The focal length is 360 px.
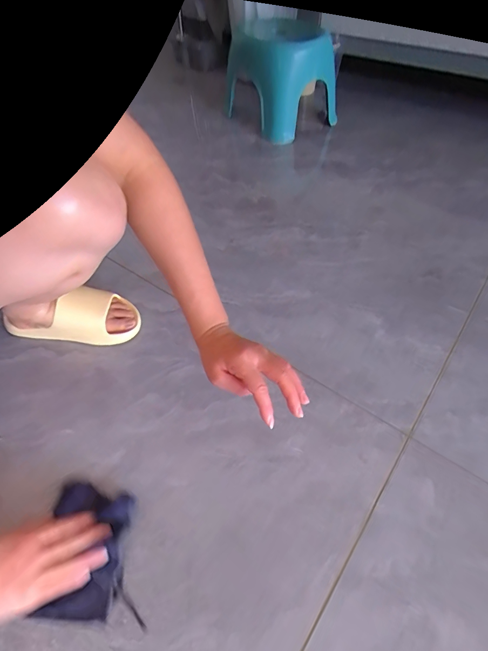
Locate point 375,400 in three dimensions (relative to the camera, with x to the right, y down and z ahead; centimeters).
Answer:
(19.8, 11.2, 54.4)

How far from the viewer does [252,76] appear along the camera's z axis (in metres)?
0.92

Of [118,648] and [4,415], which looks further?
[4,415]

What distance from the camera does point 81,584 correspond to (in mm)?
407

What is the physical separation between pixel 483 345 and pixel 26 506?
0.72 metres

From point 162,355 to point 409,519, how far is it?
0.42 meters

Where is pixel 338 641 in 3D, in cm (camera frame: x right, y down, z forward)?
(9.9, 33.2, 38.0)

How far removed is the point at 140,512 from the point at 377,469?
31.5cm

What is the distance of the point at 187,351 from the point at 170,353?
0.03m

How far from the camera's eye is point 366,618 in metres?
0.39

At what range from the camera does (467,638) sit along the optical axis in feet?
1.24

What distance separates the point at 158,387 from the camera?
1.855 feet

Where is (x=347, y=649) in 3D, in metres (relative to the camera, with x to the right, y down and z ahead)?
(0.107, 0.336, 0.376)

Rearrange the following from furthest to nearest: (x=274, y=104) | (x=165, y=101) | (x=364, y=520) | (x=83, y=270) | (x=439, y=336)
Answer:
1. (x=165, y=101)
2. (x=274, y=104)
3. (x=439, y=336)
4. (x=364, y=520)
5. (x=83, y=270)

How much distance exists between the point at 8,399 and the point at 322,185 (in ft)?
2.73

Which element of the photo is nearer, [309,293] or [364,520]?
[364,520]

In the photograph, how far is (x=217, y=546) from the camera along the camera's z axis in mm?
441

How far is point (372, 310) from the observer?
64.4cm

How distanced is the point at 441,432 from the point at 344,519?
190 millimetres

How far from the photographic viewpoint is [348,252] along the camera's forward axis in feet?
2.50

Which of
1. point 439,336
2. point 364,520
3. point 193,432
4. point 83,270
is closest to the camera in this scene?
point 83,270

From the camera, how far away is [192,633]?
1.275ft

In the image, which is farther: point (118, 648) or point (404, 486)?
point (404, 486)
